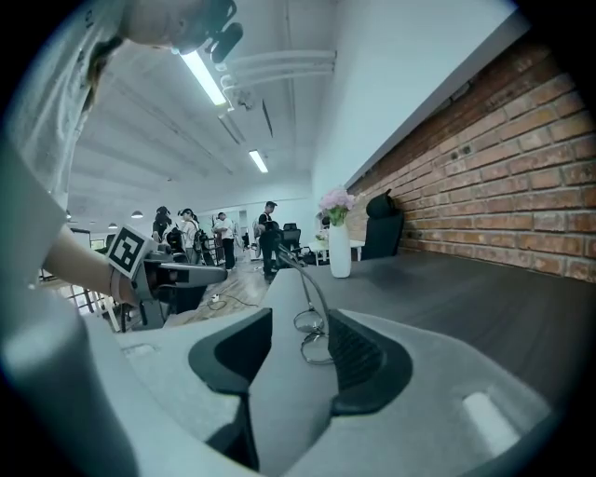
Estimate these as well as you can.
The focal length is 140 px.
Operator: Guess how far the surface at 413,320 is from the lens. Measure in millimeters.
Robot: 185 millimeters
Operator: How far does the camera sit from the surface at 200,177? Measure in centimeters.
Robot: 432.1 centimeters
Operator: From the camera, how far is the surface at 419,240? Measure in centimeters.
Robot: 69.2 centimeters
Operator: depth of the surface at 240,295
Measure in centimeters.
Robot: 217.6 centimeters
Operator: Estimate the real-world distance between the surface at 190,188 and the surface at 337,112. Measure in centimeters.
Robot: 533.9 centimeters
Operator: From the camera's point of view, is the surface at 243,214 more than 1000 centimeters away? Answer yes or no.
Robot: no
